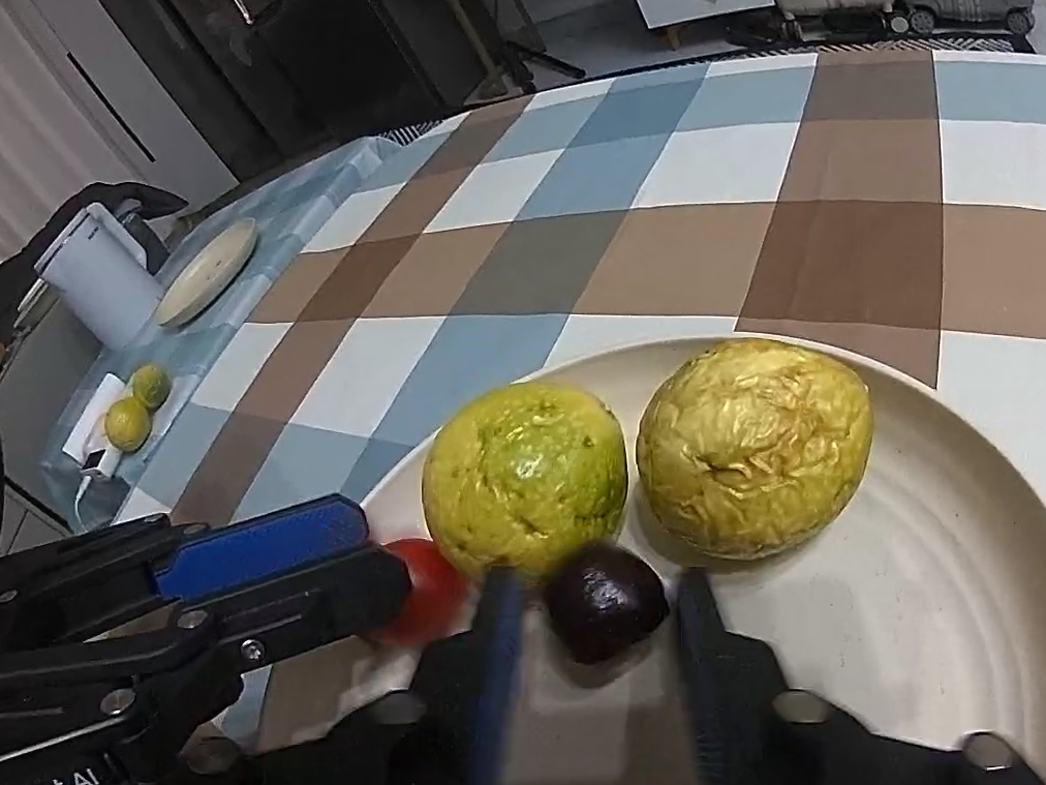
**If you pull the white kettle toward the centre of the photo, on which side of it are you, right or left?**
Right.

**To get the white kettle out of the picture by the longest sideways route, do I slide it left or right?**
Right.

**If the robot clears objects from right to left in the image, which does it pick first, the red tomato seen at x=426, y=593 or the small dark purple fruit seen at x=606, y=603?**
The small dark purple fruit.

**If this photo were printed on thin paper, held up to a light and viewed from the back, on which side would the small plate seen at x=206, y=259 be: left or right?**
Right.

